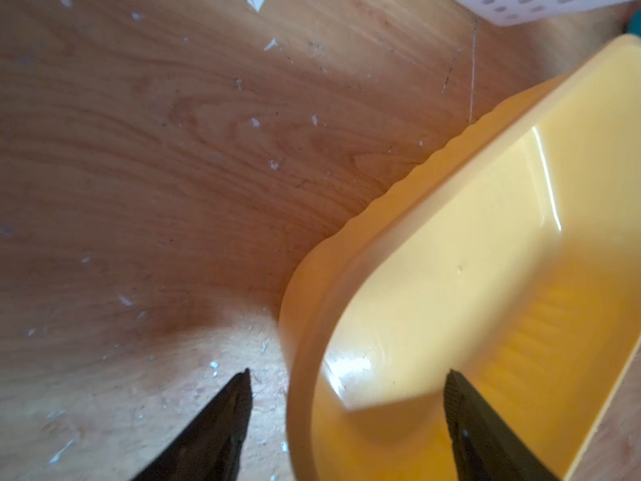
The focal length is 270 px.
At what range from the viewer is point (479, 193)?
166 millimetres

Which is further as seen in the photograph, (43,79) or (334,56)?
(334,56)

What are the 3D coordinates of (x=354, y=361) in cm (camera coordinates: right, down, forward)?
(1.9, 6.1, 14.6)

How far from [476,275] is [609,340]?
9.7 centimetres

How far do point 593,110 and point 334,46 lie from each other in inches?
6.17

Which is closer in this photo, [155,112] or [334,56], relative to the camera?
[155,112]

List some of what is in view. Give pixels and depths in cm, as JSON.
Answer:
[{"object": "yellow tray", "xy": [499, 249], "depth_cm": 18.1}]

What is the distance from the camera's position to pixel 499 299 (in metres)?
0.187

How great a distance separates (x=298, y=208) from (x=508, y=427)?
0.104 meters

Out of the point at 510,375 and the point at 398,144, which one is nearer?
the point at 398,144

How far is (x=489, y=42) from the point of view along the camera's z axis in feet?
0.521

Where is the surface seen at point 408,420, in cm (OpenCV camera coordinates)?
(5.4, 10.2, 16.2)

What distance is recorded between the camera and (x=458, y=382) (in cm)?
8.3

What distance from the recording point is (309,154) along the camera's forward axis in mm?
127

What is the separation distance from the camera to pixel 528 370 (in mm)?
176

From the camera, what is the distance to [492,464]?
6.3 centimetres

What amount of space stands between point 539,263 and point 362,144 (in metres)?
0.179

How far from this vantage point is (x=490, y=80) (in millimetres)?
163
